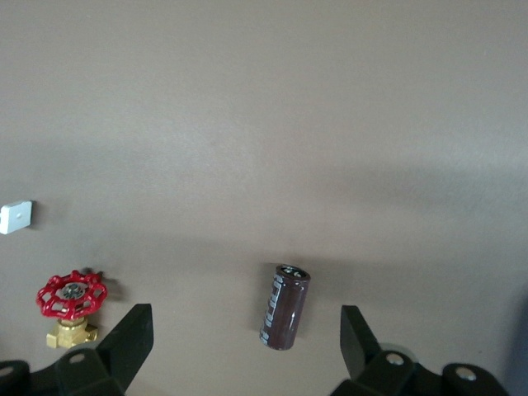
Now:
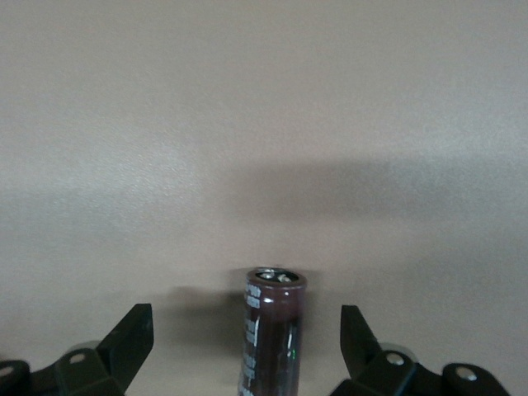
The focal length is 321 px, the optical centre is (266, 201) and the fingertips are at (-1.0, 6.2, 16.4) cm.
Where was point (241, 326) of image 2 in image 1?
[266, 296]
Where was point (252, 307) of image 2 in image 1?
[275, 287]
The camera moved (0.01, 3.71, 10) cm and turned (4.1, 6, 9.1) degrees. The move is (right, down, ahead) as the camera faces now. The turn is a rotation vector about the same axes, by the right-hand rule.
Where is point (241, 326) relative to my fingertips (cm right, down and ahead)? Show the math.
Match in image 1: (266, 296)
Lens distortion: small
Corrected for the turn = (266, 296) rotated by (-4.1, -6, -9.1) degrees = (249, 323)
Shift in x = 249 - 241 = 8 px, too small to triangulate
Depth ≈ 17.1 cm
Right of the camera = (x - centre x) * depth / focal length = (241 - 266) * 17.1 / 321 = -1.3 cm
Down from the camera = (y - centre y) * depth / focal length = (326 - 201) * 17.1 / 321 = 6.7 cm
Offset = (right, down, depth) - fingertips = (-1.3, 6.7, 17.1) - (-1.0, 6.2, 16.4) = (-0.3, 0.5, 0.7) cm
Between the fingers? maybe
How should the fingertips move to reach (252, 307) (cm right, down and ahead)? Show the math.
Match in image 1: (275, 287)
Lens distortion: small
Corrected for the turn = (275, 287) rotated by (-4.1, -6, -9.1) degrees = (257, 312)
Shift in x = 257 - 252 = 5 px, too small to triangulate
Depth ≈ 14.5 cm
Right of the camera = (x - centre x) * depth / focal length = (252 - 266) * 14.5 / 321 = -0.6 cm
Down from the camera = (y - centre y) * depth / focal length = (307 - 201) * 14.5 / 321 = 4.8 cm
Offset = (right, down, depth) - fingertips = (-0.6, 4.8, 14.5) - (-1.0, 6.2, 16.4) = (0.4, -1.4, -1.9) cm
Between the fingers? maybe
